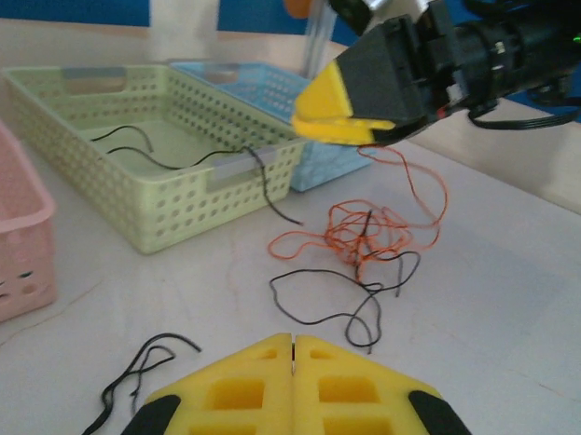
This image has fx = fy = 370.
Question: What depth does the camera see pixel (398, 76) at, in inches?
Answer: 8.5 inches from the camera.

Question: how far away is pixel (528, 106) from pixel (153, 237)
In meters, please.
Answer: Straight line: 0.629 meters.

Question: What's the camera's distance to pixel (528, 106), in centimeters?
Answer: Roughly 61.0 centimeters from the viewpoint.

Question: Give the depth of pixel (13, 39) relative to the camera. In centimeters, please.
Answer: Estimated at 42.1 centimeters.

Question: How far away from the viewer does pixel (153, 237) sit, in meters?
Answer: I'd say 0.311 meters.

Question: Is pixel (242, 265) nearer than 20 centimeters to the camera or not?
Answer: No.

